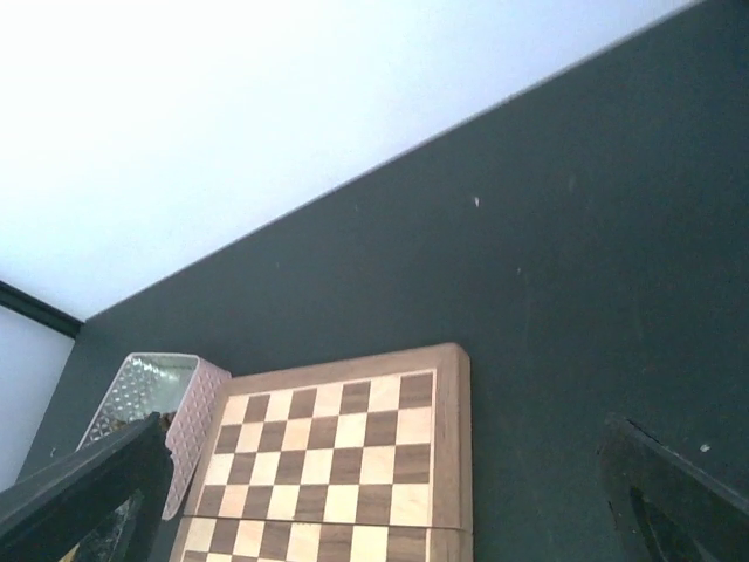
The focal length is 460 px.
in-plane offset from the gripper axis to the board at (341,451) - Left: 3.1 cm, down: 22.9 cm.
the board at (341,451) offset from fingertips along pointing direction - 21.7 cm.
